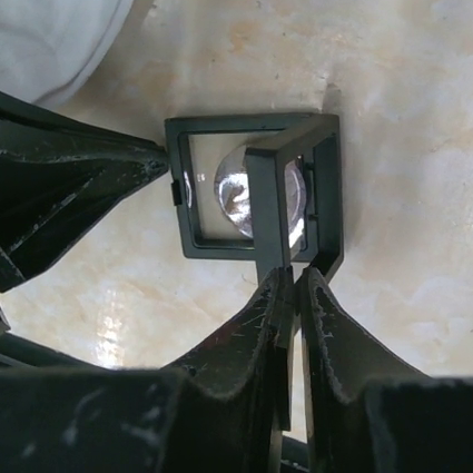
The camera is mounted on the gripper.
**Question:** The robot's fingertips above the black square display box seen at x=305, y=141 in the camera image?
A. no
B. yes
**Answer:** A

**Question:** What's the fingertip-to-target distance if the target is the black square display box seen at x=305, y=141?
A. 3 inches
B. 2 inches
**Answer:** B

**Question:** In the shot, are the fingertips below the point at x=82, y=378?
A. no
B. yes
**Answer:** A

